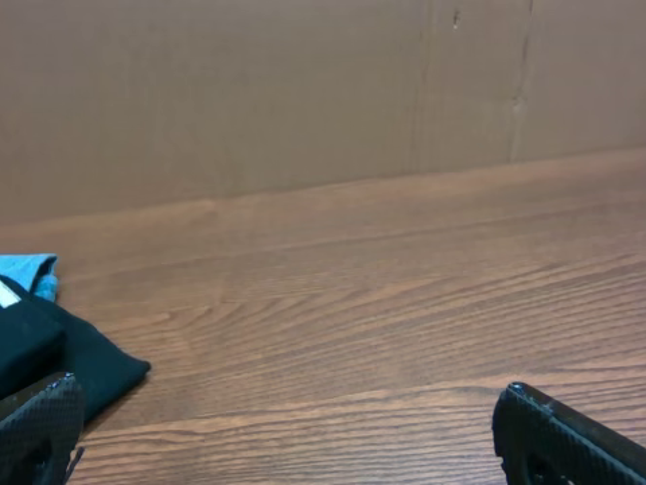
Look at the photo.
Operator: Which one is closer to the lens, pixel (499, 342) or pixel (602, 46), in this image? Return JSON.
Robot: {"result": "pixel (499, 342)"}
Operator: What distance separates pixel (493, 194) from the camera in cm? Return JSON.
Robot: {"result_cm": 56.5}
Operator: Between pixel (330, 399) and pixel (499, 342), how far is it in cm? Return JSON.
Robot: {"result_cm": 13.9}
Operator: Is it the case that pixel (178, 406) is closer to the camera than pixel (242, 109)? Return JSON.
Robot: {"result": true}
Operator: camera distance: pixel (330, 399) less than pixel (37, 263)? Return JSON.
Robot: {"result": true}
Operator: What is the distance between pixel (37, 263) and pixel (493, 194), measured point to point in cm? Return JSON.
Robot: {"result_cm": 52.2}
